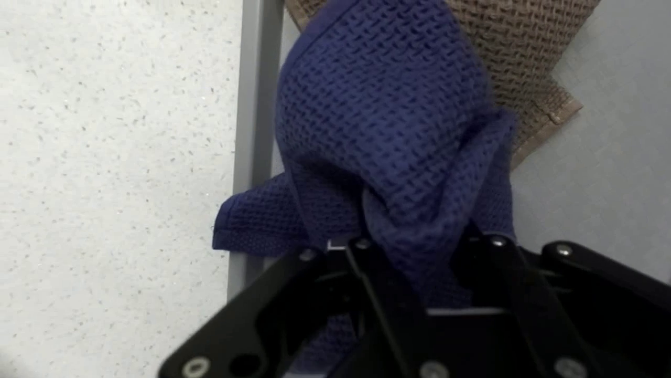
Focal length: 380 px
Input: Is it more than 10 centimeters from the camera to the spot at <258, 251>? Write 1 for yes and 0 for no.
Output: 1
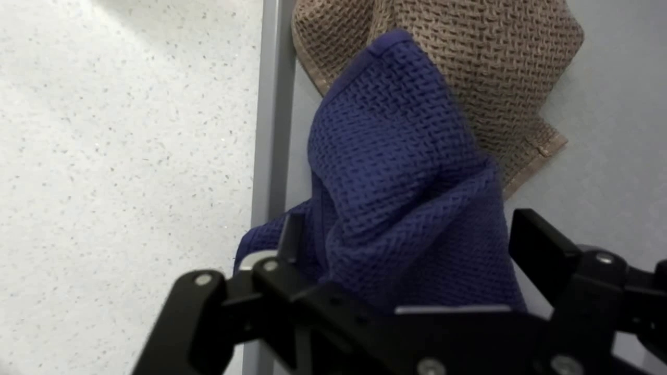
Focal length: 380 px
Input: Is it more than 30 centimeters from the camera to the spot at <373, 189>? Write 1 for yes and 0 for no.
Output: 0
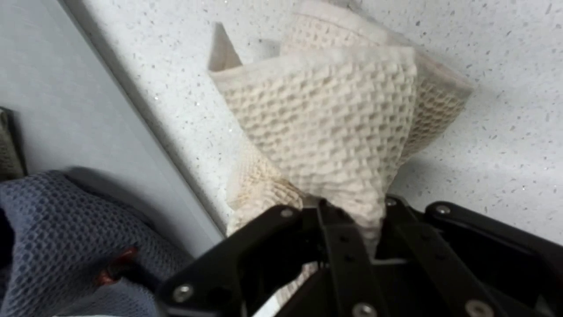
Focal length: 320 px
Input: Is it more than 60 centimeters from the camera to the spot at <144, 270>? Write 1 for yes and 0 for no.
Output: 0
